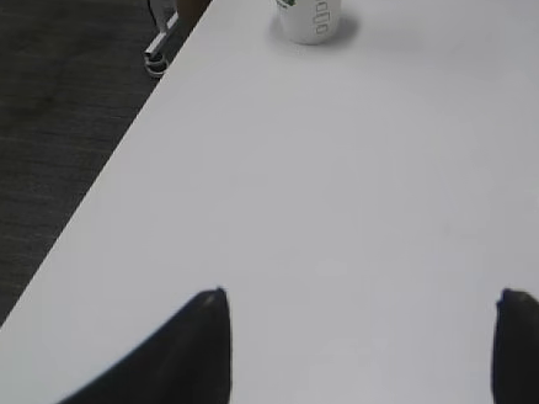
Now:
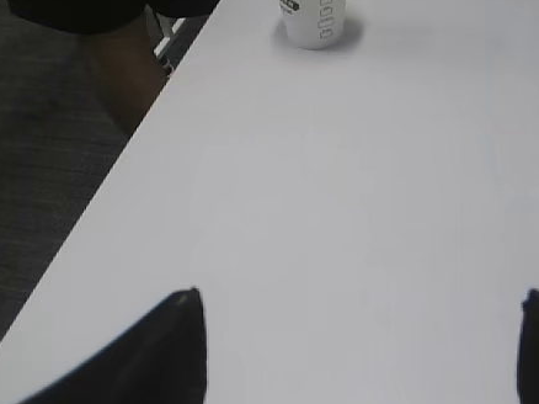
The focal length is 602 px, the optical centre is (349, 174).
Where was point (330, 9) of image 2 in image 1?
[325, 4]
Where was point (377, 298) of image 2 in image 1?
[371, 293]
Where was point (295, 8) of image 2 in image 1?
[291, 3]
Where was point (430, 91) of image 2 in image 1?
[425, 87]
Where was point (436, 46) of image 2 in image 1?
[431, 41]
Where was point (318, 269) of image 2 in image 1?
[313, 263]
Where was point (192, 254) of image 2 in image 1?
[187, 248]
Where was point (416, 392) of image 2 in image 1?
[410, 385]
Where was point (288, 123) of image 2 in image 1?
[283, 118]
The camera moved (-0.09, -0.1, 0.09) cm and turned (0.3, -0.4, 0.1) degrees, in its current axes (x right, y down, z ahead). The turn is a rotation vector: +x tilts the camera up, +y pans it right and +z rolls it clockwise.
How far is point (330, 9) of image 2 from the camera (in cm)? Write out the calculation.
Same point in image 1: (325, 4)
Lens distortion: small
Corrected for the turn = (325, 4) rotated by (-0.3, 0.4, -0.1) degrees = (329, 7)
Disparity in y = 7 - 9 = -2 px, too small to triangulate
Estimated depth ≈ 58.0 cm
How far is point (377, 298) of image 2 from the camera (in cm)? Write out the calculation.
Same point in image 1: (371, 293)
Lens distortion: small
Corrected for the turn = (371, 293) rotated by (-0.3, 0.4, -0.1) degrees = (375, 296)
Disparity in x = 375 - 377 = -2 px, too small to triangulate
Estimated depth ≈ 41.0 cm
